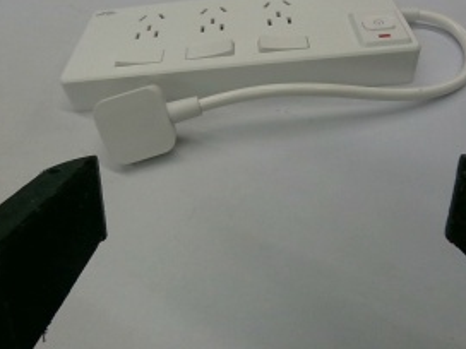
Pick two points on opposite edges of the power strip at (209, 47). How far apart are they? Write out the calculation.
Real size ≈ 20.9 cm
Edges: (70, 59), (410, 31)
Size in the image = sqrt((410 - 70)^2 + (59 - 31)^2) = 341 px
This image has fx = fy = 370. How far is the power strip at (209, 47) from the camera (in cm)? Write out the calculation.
Distance = focal length * real size / size in the image = 370 * 20.9 / 341 = 22.7 cm
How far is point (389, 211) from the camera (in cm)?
16.6
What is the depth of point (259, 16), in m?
0.25
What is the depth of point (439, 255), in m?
0.15
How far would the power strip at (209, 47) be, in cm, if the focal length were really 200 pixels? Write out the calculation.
Distance = focal length * real size / size in the image = 200 * 20.9 / 341 = 12.3 cm
